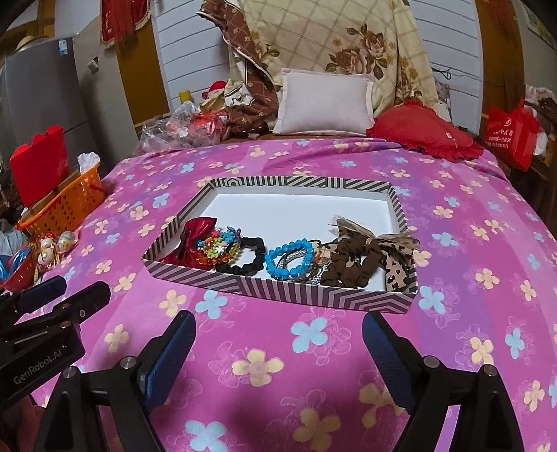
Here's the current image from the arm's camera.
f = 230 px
Operator: So which is further, pixel 364,305 or pixel 326,109?
Robot: Between pixel 364,305 and pixel 326,109, the greater distance from the camera belongs to pixel 326,109.
Operator: What's the camera depth reading for pixel 193,137? Measure in cm.
Robot: The range from the camera to pixel 193,137 is 91.6 centimetres.
Operator: Depth estimate for the black-and-white striped tray located at 273,290, please. Measure in cm.
Robot: In camera coordinates, the black-and-white striped tray located at 273,290 has a depth of 22.8 centimetres.
Operator: Camera-to-magenta cloth located at 463,323 range? Measure in cm.
Robot: The camera is separated from the magenta cloth located at 463,323 by 17.8 centimetres.
Operator: I'd like the distance from the camera to pixel 306,317. Measure in cm.
Robot: The distance between the lens and pixel 306,317 is 22.1 centimetres.
Operator: Between pixel 314,394 and pixel 328,237, how much farther out is the latter? Measure in cm.
Robot: The depth of pixel 328,237 minus the depth of pixel 314,394 comes out to 15.8 centimetres.
Operator: How far into the scene is pixel 156,373, counting from the camera? Measure in cm.
Robot: Pixel 156,373 sits 6.3 centimetres from the camera.
